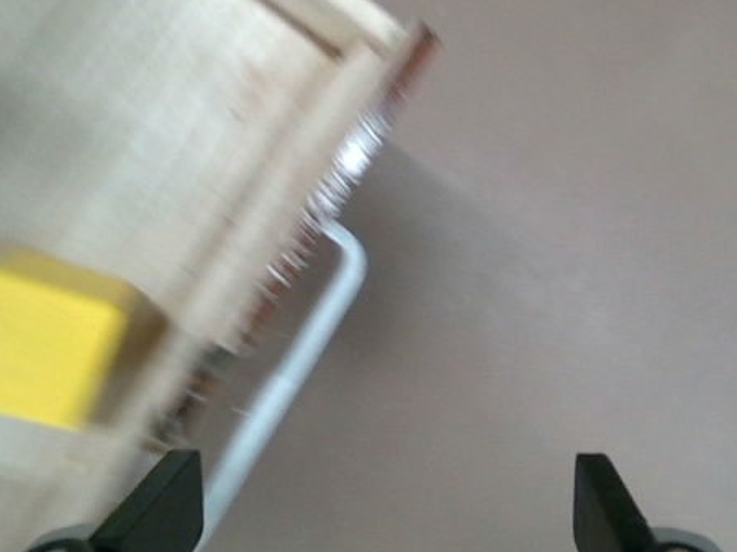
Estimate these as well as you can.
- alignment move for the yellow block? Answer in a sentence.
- Correction is 12.7cm to the left and 2.9cm up.
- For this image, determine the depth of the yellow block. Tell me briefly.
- Estimated at 21.9cm.
